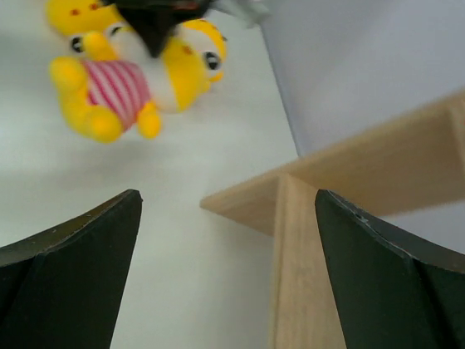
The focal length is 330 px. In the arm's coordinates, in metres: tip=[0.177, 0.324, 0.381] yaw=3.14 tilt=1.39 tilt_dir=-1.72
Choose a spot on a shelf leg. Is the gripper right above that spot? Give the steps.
Shelf leg: at (301, 267)
Going straight down, the gripper lands at: (38, 270)
Gap right in the image ≈ 0.235 m
Gap up in the image ≈ 0.002 m
Image right, in the arm's axes = (cos(yaw), sin(yaw)) = (cos(3.14), sin(3.14)) = (-1.000, 0.002)
Image up, in the arm's axes = (-sin(yaw), cos(yaw)) = (-0.002, -1.000)
Move = gap right × image right + gap up × image up = 0.235 × (-1.000, 0.002) + 0.002 × (-0.002, -1.000) = (-0.235, -0.002) m
Target = tip + move = (0.177, 0.324) + (-0.235, -0.002) = (-0.058, 0.322) m
Length of the move = √((-0.235)² + (-0.002)²) = 0.235 m
Lined up (within 0.02 m)? 0.235 ≥ 0.02, so no
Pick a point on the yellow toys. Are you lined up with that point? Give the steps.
Yellow toys: at (119, 83)
Going straight down, the gripper lands at: (38, 270)
Gap right in the image ≈ -0.007 m, ignoring height (the point only appears right of the landing spot because of the viewpoint)
Gap up in the image ≈ 0.165 m
Image right, in the arm's axes = (cos(yaw), sin(yaw)) = (cos(3.14), sin(3.14)) = (-1.000, 0.002)
Image up, in the arm's axes = (-sin(yaw), cos(yaw)) = (-0.002, -1.000)
Move = gap right × image right + gap up × image up = -0.007 × (-1.000, 0.002) + 0.165 × (-0.002, -1.000) = (0.007, -0.165) m
Target = tip + move = (0.177, 0.324) + (0.007, -0.165) = (0.184, 0.159) m
Length of the move = √(0.007² + (-0.165)²) = 0.165 m
Lined up (within 0.02 m)? 0.165 ≥ 0.02, so no
